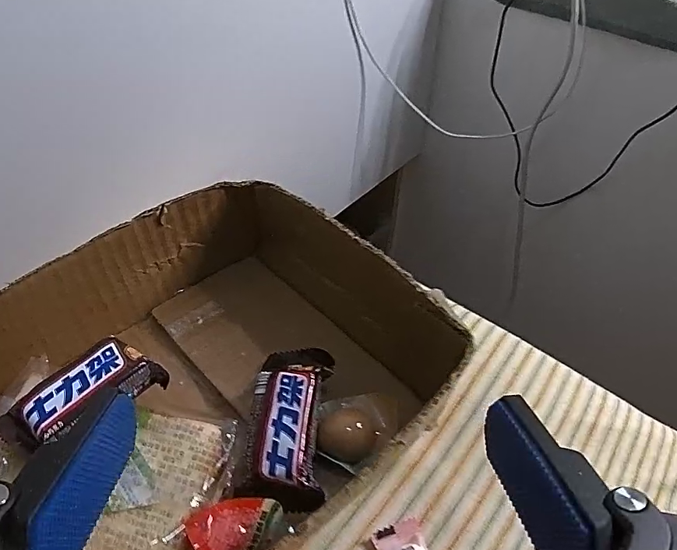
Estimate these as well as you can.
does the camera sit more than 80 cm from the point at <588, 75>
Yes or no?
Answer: No
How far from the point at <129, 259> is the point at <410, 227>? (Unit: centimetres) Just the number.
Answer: 54.1
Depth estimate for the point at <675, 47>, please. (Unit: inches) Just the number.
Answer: 13.9
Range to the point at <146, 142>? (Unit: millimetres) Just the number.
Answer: 292
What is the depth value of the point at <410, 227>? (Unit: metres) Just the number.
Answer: 0.732
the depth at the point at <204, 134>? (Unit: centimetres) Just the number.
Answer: 33.1
